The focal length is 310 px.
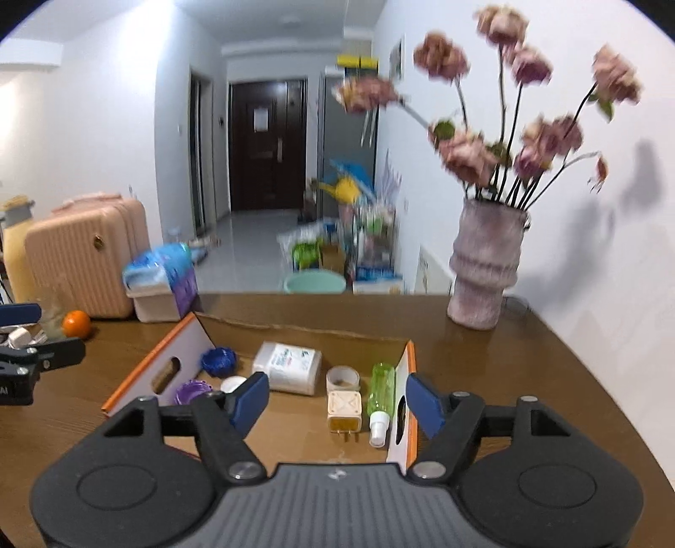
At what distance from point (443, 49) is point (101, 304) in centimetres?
72.5

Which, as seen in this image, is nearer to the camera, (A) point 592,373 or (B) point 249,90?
(A) point 592,373

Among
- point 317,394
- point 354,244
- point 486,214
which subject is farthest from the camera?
point 354,244

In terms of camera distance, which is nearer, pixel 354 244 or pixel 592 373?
pixel 592 373

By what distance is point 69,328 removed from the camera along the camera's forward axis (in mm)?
440

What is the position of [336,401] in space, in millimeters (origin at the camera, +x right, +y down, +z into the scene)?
(-3, 114, 357)

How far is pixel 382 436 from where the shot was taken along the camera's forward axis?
324mm

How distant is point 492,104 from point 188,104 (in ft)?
10.564

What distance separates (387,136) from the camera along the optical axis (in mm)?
2203

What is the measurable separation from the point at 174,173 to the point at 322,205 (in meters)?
1.566

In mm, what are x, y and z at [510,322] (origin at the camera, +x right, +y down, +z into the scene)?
(358, 38, 589)

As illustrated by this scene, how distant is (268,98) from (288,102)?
31.4 cm

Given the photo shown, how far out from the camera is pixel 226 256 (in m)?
3.045

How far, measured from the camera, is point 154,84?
6.005 feet

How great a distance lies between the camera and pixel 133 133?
2.001m

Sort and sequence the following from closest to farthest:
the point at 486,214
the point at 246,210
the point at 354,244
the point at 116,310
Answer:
1. the point at 486,214
2. the point at 116,310
3. the point at 354,244
4. the point at 246,210

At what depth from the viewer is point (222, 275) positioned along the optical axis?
263.9cm

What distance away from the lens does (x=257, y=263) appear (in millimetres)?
2902

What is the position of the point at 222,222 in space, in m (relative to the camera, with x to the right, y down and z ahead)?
(-1.682, -1.175, 4.196)

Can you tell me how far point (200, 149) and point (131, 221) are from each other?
359.7 centimetres

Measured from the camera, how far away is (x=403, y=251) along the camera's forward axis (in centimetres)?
187.7

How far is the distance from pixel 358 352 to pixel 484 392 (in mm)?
197
